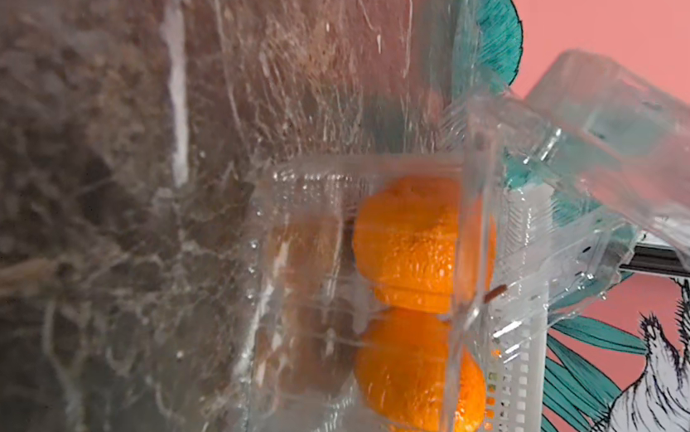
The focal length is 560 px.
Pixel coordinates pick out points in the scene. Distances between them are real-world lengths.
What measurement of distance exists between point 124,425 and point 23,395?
0.081 ft

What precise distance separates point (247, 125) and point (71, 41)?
2.07 inches

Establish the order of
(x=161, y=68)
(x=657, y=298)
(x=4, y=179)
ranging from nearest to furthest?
(x=4, y=179)
(x=161, y=68)
(x=657, y=298)

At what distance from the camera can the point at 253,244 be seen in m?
0.137

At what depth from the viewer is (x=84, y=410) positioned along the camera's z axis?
0.288 ft

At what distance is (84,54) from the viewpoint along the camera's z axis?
0.256ft

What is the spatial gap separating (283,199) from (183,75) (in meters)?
0.055

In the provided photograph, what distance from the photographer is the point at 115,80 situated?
84 millimetres

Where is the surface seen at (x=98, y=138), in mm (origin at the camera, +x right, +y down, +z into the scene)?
(-36, -11, 83)

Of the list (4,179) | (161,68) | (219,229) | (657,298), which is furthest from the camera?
(657,298)

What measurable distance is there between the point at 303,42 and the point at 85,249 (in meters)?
0.088

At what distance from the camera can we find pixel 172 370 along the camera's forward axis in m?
0.110

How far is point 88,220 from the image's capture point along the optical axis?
8.3 centimetres

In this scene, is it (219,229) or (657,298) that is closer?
(219,229)

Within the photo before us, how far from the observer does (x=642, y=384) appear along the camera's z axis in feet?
2.680

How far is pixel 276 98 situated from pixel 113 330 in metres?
0.067

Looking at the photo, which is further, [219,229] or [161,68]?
[219,229]

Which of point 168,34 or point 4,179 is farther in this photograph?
point 168,34

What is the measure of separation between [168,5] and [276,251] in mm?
70

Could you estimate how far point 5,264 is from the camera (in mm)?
70

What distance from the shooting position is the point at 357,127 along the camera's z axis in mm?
209

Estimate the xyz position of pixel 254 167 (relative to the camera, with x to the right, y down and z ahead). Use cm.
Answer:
(-2.1, -1.1, 13.2)

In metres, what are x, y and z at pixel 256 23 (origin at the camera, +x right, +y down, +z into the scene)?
(-0.020, -0.041, 0.124)
